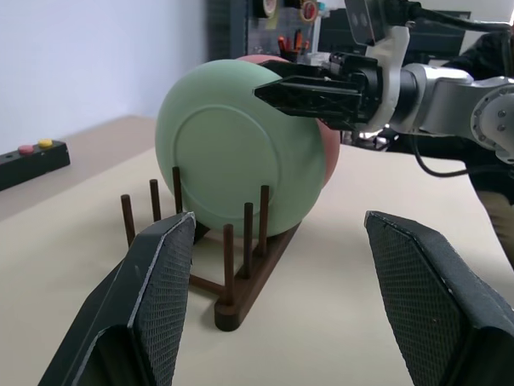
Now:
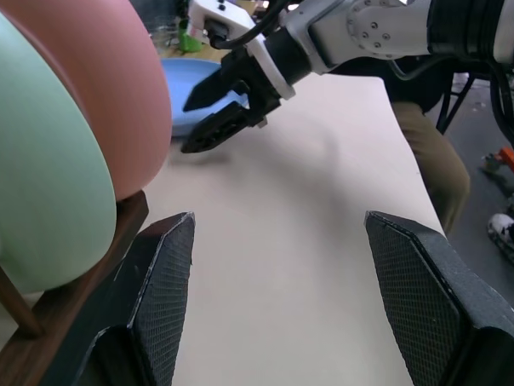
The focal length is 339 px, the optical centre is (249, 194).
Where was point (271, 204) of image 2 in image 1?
hidden
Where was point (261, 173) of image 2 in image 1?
hidden
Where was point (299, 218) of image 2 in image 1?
hidden
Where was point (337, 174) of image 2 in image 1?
[428, 219]
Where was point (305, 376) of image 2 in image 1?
hidden
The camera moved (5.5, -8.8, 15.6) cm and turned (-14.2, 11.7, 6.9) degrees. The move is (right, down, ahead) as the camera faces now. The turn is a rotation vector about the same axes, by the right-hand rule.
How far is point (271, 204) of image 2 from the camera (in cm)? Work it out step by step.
Same point in image 1: hidden, so can't triangulate
Depth by eye ≈ 29.3 cm
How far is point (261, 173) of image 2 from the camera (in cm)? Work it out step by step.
Same point in image 1: hidden, so can't triangulate
Depth by eye ≈ 32.5 cm
